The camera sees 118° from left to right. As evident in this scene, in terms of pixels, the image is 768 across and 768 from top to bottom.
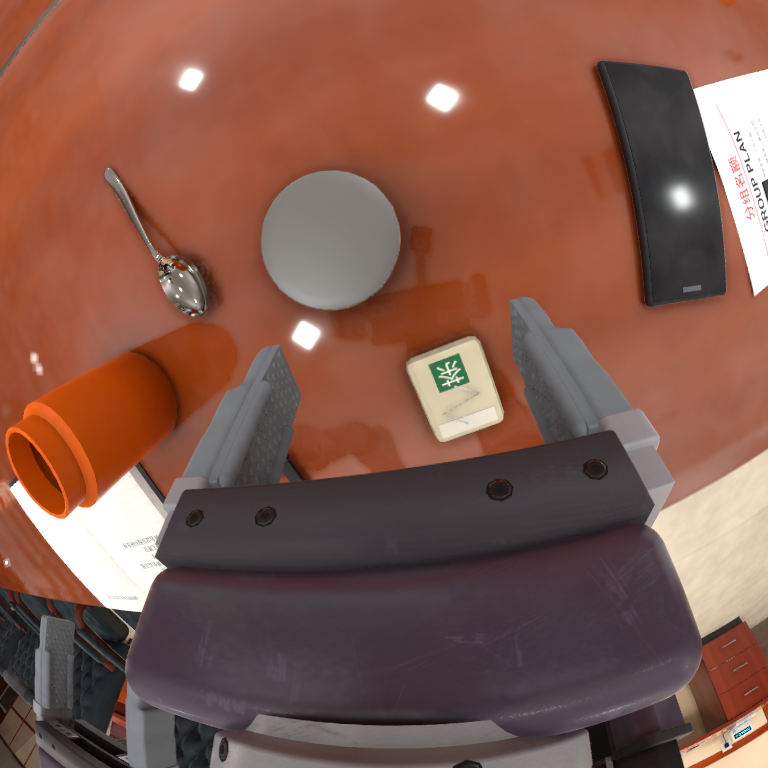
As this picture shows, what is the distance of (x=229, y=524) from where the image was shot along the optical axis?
0.07 metres

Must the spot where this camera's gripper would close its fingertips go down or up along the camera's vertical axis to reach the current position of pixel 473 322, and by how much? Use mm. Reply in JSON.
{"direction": "up", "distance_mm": 20}

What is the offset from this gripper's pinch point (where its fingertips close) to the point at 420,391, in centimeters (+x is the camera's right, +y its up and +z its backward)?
(1.5, -1.8, -5.5)

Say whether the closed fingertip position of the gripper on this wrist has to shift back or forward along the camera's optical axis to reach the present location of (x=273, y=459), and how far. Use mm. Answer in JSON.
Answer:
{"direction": "back", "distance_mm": 25}

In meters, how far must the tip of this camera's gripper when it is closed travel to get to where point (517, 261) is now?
0.09

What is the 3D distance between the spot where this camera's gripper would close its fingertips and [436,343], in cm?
6.0

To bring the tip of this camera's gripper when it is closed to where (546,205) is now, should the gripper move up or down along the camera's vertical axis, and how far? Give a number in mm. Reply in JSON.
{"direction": "up", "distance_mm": 82}

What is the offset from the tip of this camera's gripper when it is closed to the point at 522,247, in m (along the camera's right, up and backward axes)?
(0.069, 0.060, -0.030)

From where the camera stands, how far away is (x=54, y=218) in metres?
0.19

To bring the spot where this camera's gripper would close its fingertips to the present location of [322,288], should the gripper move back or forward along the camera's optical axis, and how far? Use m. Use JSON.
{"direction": "forward", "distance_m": 0.023}

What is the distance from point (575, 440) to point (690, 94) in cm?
24.8

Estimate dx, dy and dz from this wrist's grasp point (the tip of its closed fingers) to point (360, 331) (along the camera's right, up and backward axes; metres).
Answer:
(-0.019, 0.016, -0.056)

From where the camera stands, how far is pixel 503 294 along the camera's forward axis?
0.19m

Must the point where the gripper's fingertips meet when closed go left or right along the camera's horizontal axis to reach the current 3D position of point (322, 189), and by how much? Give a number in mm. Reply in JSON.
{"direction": "left", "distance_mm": 35}

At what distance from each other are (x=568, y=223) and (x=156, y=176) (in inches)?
9.89

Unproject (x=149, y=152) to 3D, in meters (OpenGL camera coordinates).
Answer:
(-0.152, 0.151, -0.175)

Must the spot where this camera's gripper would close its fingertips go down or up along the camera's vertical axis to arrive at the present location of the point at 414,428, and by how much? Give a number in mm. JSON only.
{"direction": "down", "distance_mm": 42}

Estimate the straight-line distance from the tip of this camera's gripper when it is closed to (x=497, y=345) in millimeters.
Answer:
78

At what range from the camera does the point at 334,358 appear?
21.6 cm

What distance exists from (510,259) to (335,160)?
0.357 ft
